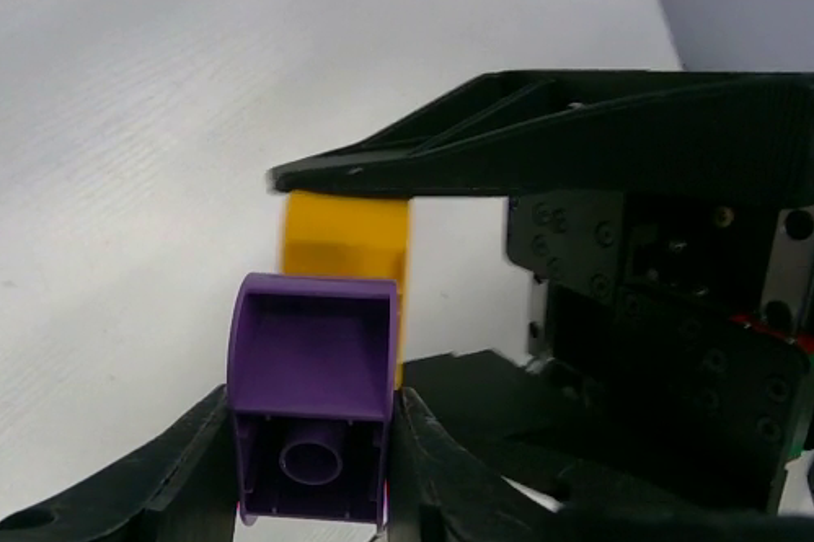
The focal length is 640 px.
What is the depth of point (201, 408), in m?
0.13
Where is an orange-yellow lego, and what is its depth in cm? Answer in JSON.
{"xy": [335, 235], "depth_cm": 15.4}
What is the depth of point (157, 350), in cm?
34.3
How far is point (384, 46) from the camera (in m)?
0.41
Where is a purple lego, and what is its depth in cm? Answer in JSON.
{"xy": [310, 384], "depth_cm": 12.3}
